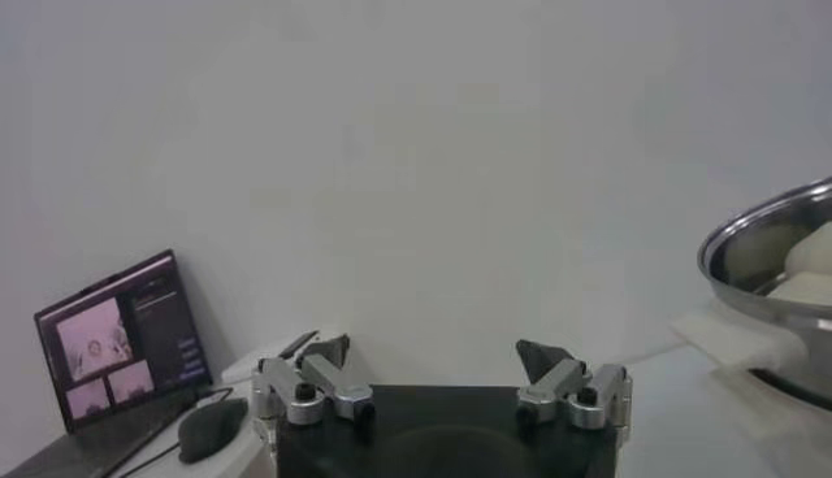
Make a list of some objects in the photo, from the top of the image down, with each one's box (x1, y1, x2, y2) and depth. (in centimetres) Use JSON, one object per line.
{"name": "metal pan", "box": [698, 178, 832, 377], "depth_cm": 40.0}
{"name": "laptop", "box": [6, 251, 212, 478], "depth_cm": 78.2}
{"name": "black computer mouse", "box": [178, 399, 248, 464], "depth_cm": 47.7}

